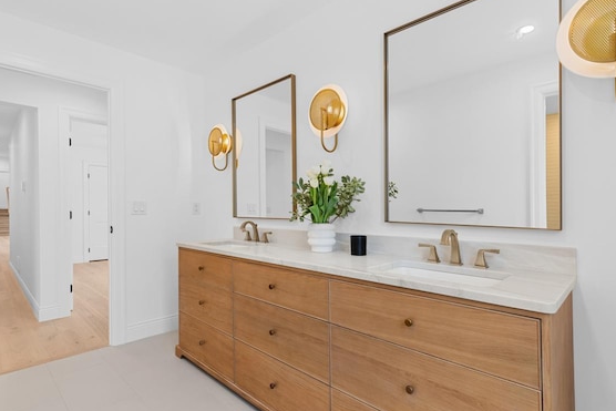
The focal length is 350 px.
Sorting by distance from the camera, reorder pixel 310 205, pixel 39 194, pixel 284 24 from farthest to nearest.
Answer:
pixel 39 194 → pixel 284 24 → pixel 310 205

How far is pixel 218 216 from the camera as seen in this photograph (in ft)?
10.6

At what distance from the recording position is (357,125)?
6.81ft

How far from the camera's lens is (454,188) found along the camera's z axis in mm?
1653

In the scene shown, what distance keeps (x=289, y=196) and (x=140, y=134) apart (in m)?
1.49

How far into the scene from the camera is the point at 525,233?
143 cm

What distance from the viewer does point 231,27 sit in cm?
257

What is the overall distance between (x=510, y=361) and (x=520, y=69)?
1163mm

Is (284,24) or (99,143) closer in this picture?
(284,24)

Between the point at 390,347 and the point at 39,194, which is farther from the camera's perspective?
the point at 39,194

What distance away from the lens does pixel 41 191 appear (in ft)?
11.8

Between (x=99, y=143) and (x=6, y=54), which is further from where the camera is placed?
(x=99, y=143)

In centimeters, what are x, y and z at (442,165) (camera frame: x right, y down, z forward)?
(66, -20, 170)

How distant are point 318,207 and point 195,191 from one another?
1.78 metres

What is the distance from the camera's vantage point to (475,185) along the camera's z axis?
62.4 inches

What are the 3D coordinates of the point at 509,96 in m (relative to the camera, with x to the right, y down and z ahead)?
(0.86, -0.46, 1.47)

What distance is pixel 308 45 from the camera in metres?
2.39

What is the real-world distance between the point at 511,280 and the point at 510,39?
103 cm

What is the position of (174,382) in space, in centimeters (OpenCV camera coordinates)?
(-85, 113, 226)

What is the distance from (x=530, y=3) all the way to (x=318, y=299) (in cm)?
152

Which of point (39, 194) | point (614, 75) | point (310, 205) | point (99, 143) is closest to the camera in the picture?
point (614, 75)

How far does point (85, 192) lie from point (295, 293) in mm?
6573

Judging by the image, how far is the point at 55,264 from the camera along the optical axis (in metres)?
3.63
